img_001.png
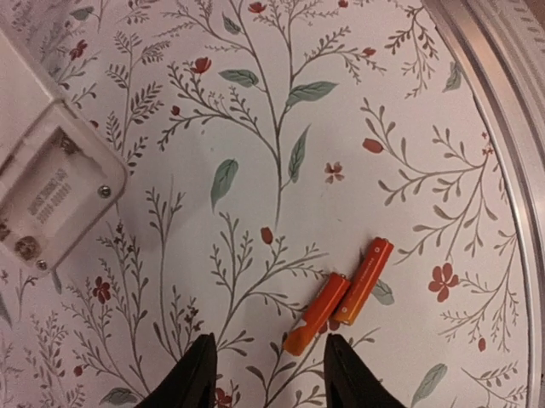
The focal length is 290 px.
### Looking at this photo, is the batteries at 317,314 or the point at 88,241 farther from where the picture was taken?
My answer is the point at 88,241.

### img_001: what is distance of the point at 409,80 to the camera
The depth is 14.6 cm.

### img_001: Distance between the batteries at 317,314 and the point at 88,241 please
Around 13.2 cm.

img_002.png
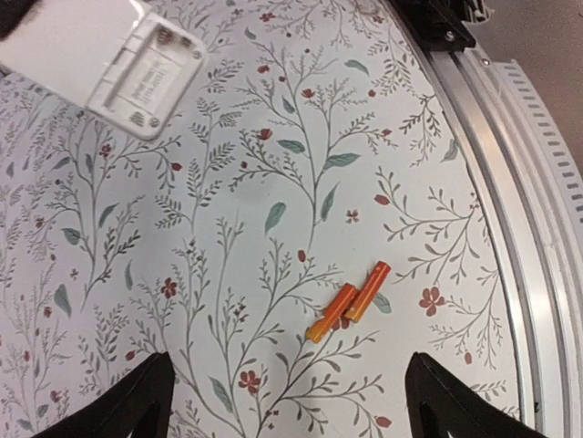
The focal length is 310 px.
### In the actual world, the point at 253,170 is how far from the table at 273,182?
Close to 2.0 cm.

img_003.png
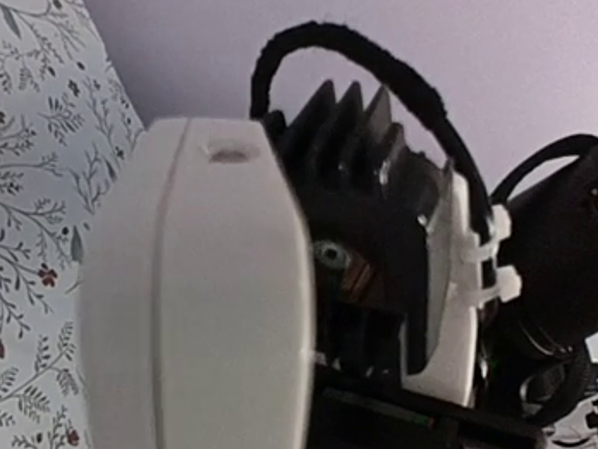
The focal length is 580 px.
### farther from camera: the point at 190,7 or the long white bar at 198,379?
the point at 190,7

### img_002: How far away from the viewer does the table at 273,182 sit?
Roughly 23.4 cm.

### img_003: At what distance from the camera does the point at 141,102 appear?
I'd say 67.1 cm.

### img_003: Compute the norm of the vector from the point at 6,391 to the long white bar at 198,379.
Just about 32.8 cm.

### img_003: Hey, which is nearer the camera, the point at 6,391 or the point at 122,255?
The point at 122,255, by the look of it.

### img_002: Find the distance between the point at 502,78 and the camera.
Somewhere near 24.8 cm.

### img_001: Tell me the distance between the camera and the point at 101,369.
It's 13.3 cm away.

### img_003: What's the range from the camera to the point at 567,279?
Approximately 17.3 cm.

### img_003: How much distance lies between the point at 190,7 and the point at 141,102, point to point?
12.7 cm

